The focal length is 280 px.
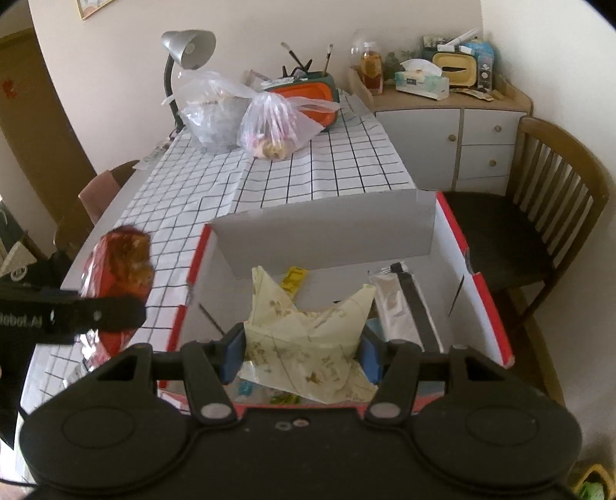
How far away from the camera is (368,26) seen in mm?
751

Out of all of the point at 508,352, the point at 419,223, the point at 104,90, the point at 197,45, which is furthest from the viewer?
the point at 104,90

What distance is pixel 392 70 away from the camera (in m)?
0.77

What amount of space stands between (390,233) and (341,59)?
0.87 m

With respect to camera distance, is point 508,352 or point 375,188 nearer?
point 508,352

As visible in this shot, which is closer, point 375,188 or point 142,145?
point 375,188

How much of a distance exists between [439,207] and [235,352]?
10.72 inches

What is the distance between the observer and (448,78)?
2.212 feet

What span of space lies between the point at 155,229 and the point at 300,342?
52.8cm

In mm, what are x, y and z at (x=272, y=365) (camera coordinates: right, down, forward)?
(-13, 46, 120)

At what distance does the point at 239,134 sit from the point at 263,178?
0.18 metres

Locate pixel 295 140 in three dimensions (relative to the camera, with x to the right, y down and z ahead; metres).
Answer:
(-0.015, -0.263, 0.588)

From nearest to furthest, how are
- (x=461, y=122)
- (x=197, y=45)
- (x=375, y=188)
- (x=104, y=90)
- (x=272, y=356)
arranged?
(x=272, y=356), (x=375, y=188), (x=197, y=45), (x=461, y=122), (x=104, y=90)

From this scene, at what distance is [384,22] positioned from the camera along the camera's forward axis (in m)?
0.73

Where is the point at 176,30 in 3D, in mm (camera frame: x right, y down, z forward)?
(-468, -860, 726)

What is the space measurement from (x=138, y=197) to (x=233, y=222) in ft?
1.68

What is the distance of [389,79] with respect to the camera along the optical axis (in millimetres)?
793

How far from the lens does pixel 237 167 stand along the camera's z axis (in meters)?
0.64

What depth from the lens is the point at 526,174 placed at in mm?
736

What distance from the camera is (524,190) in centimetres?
77.8

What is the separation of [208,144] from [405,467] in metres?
0.82

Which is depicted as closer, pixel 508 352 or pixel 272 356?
pixel 272 356

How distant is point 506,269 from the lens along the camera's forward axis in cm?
66.3
